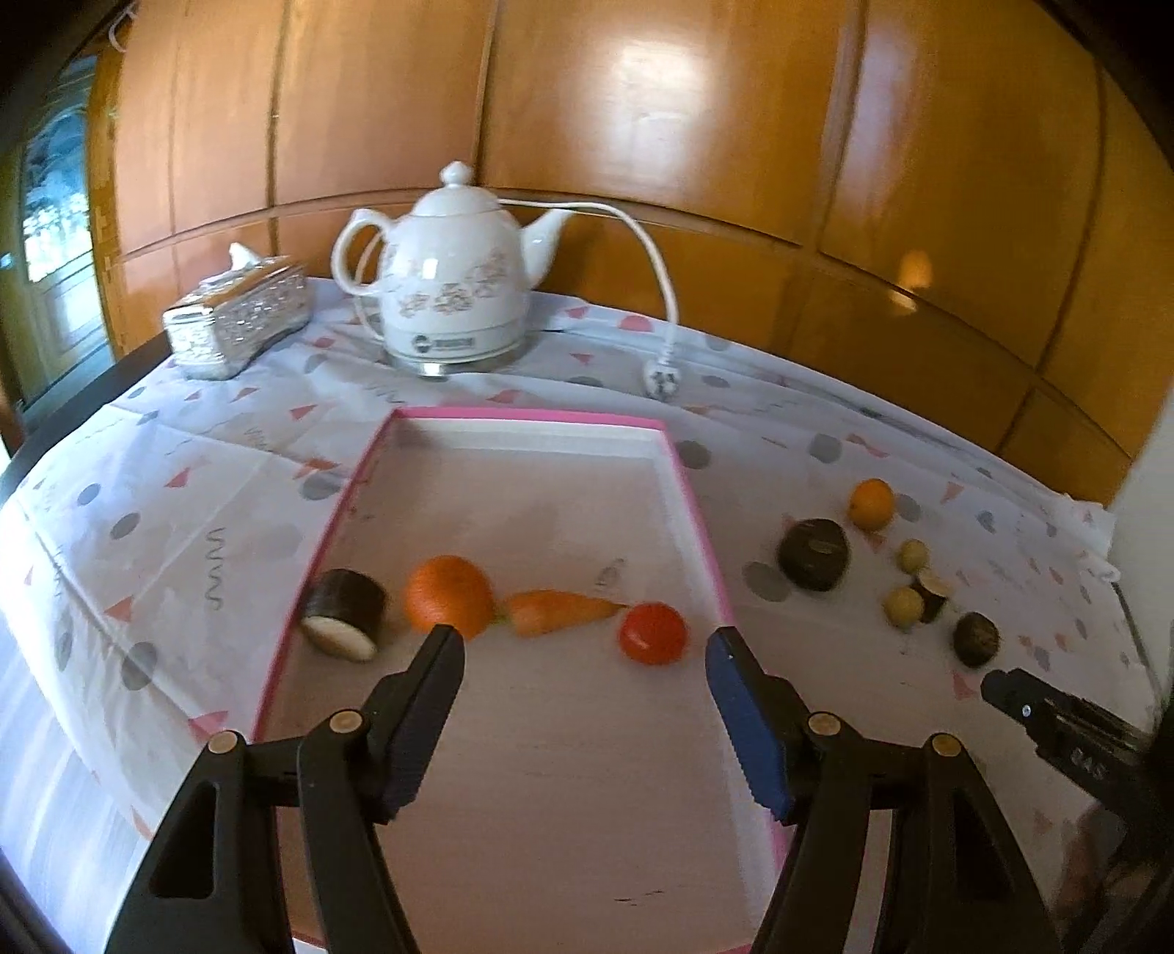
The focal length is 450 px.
Q1. What translation vector, in mm, points from the camera to the carrot? Axes: x forward, y left, z up.
A1. (190, 18, -43)

